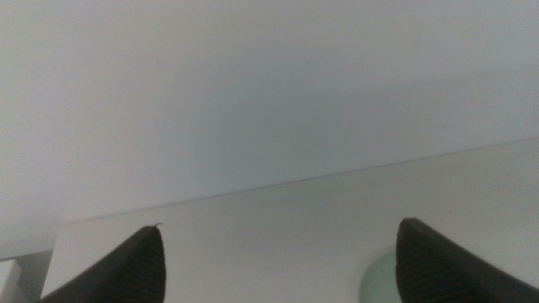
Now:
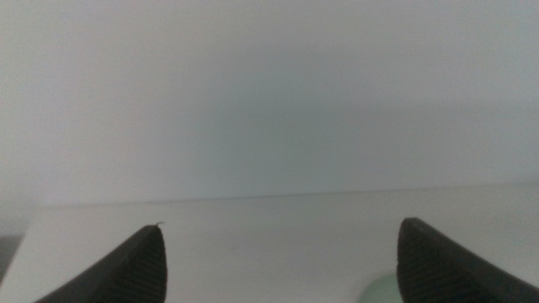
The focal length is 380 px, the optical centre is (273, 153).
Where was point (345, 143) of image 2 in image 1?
[341, 129]
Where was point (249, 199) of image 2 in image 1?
[255, 192]
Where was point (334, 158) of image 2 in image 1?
[332, 144]
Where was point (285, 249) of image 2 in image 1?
[293, 238]
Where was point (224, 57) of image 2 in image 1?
[212, 66]
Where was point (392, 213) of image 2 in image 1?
[392, 190]
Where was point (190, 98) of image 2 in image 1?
[186, 108]
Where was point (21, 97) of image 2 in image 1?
[28, 128]
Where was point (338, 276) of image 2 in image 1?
[345, 259]
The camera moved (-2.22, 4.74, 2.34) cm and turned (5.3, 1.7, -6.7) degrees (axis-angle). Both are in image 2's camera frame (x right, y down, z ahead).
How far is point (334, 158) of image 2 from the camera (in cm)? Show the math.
Same point in image 1: (332, 144)
Lens distortion: small
With the camera's turn undone = (332, 144) rotated by (-5.3, -1.7, 6.7) degrees = (319, 185)
Disparity in y = 185 - 158 = 27 px
Pixels from centre = 185 - 153 = 32 px
Depth = (focal length · move down - pixels from centre · move ahead) / disparity = (380 · 4.74 - 32 · 2.34) / 27 = (1801.2 - 74.88) / 27 = 1726.32 / 27 = 63.9 cm
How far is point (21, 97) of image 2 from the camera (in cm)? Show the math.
Same point in image 1: (28, 128)
Lens distortion: small
With the camera's turn undone = (28, 128) rotated by (-5.3, -1.7, 6.7) degrees = (16, 133)
Disparity in y = 133 - 97 = 36 px
Pixels from centre = 133 - 153 = -20 px
Depth = (focal length · move down - pixels from centre · move ahead) / disparity = (380 · 4.74 - (-20) · 2.34) / 36 = (1801.2 - (-46.8)) / 36 = 1848 / 36 = 51.3 cm
